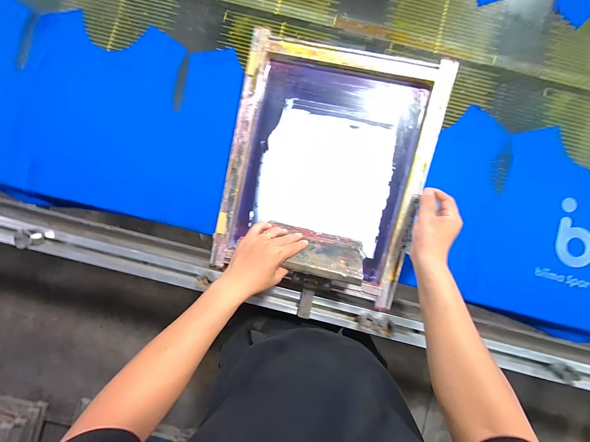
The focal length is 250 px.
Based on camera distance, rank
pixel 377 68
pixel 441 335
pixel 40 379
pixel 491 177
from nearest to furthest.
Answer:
pixel 441 335
pixel 377 68
pixel 491 177
pixel 40 379

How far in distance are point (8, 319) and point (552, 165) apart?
226.1 centimetres

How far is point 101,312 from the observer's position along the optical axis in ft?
4.524

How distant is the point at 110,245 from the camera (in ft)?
1.894

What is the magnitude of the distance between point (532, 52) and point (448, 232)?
1.862 feet

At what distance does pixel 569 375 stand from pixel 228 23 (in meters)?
1.116

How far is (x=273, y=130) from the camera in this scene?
1.757ft

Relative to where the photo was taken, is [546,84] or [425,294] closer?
[425,294]

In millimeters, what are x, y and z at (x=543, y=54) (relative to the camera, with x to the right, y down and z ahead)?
(594, -400, 601)

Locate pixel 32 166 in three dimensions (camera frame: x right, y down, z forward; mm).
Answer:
(-624, -129, 597)

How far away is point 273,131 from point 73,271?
143.2 centimetres

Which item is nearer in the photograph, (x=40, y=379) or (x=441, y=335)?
(x=441, y=335)

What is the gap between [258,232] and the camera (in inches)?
17.60

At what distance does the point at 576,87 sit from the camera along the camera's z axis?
0.594 m

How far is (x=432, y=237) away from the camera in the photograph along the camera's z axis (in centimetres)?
41.4

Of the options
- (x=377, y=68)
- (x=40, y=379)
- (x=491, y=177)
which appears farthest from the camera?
(x=40, y=379)

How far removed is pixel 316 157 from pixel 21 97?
2.443 feet

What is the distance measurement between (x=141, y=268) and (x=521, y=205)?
0.905 metres

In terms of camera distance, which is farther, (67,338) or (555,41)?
(67,338)

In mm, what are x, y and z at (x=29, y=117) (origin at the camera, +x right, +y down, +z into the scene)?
(-643, -252, 608)

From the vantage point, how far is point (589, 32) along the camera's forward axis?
598mm

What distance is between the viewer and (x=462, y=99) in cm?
59.8

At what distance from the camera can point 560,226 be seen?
1.898ft
